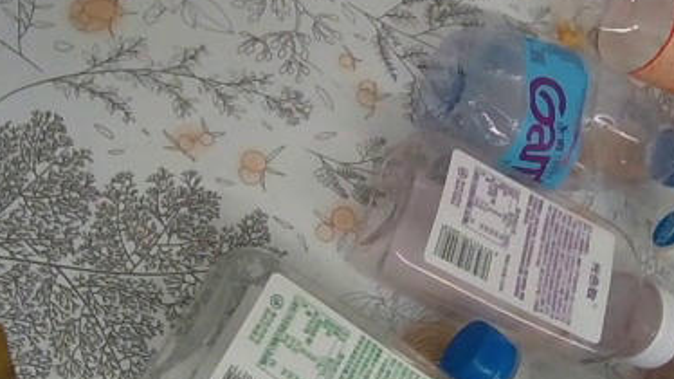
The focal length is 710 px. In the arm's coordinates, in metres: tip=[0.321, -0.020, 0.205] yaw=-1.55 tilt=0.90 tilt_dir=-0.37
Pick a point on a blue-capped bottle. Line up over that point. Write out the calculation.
Blue-capped bottle: pixel (539, 110)
Spot straight below the gripper: (131, 363)
Error right in the image ≈ 0.161 m
Error up in the image ≈ 0.105 m
Image right, in the arm's axes = (cos(yaw), sin(yaw)) = (cos(-1.55), sin(-1.55)) = (0.021, -1.000)
Image up, in the arm's axes = (-sin(yaw), cos(yaw)) = (1.000, 0.021)
Move = error right · image right + error up · image up = 0.161 · (0.021, -1.000) + 0.105 · (1.000, 0.021) = (0.108, -0.159) m
New position = tip + move = (0.321, -0.020) + (0.108, -0.159) = (0.429, -0.179) m
Distance to move = √(0.108² + (-0.159)²) = 0.192 m
Lined up before moving (within 0.02 m)? 0.192 ≥ 0.02, so no
